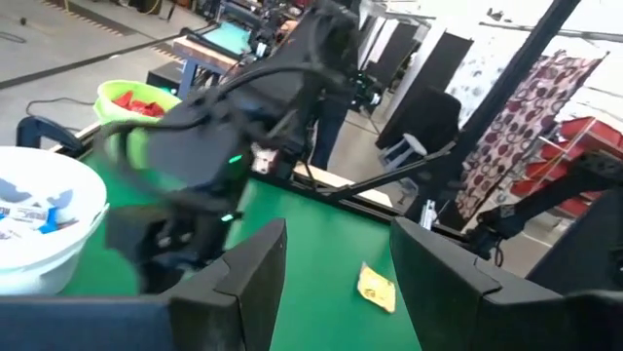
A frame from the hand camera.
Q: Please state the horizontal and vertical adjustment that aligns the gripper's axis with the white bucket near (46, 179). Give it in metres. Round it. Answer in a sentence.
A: Move the gripper 0.32 meters left and 0.07 meters down.
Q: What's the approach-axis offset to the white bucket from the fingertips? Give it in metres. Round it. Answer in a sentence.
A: It's 0.24 meters.
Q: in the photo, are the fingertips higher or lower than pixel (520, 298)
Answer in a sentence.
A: The fingertips are higher in the photo.
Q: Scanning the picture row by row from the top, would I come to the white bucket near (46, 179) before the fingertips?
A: Yes.
